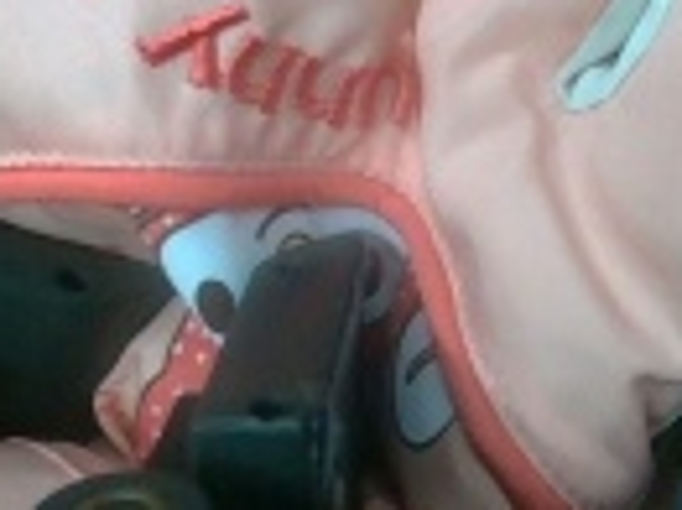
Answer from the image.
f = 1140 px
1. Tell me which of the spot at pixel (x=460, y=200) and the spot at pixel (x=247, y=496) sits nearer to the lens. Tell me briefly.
The spot at pixel (x=247, y=496) is closest.
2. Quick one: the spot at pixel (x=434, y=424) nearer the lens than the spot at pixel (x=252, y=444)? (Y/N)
N
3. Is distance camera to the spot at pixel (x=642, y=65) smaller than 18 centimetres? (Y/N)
Y
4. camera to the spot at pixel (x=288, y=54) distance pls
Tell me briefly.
Close to 9.5 centimetres.
